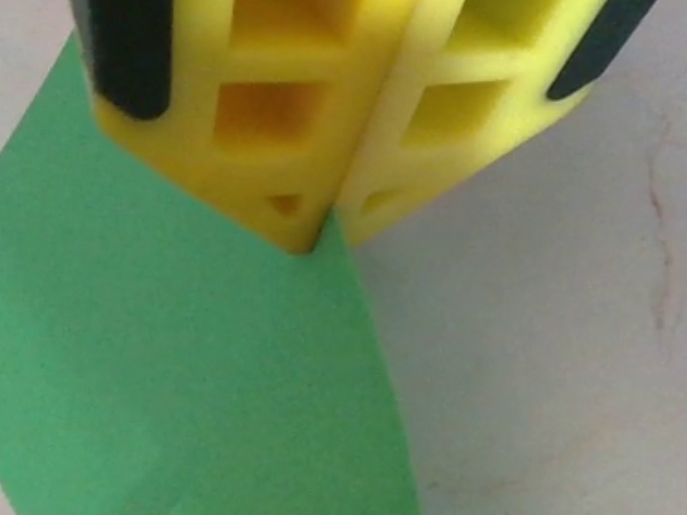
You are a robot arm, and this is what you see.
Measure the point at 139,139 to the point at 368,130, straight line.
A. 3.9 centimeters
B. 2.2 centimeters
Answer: B. 2.2 centimeters
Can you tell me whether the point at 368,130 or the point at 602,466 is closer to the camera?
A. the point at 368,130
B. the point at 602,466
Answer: A. the point at 368,130
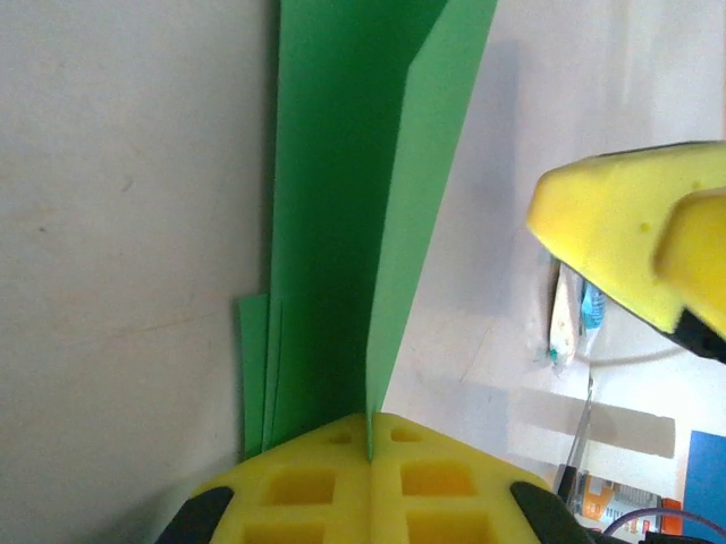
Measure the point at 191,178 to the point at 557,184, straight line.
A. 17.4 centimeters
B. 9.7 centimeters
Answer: B. 9.7 centimeters
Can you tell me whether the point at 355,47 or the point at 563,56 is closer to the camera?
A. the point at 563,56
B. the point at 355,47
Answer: B. the point at 355,47
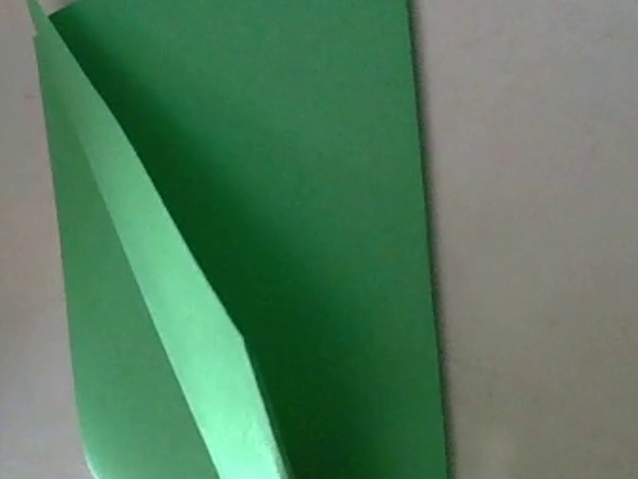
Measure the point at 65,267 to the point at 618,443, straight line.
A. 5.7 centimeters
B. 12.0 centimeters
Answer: B. 12.0 centimeters
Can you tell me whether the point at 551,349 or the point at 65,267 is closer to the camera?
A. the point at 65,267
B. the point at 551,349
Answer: B. the point at 551,349
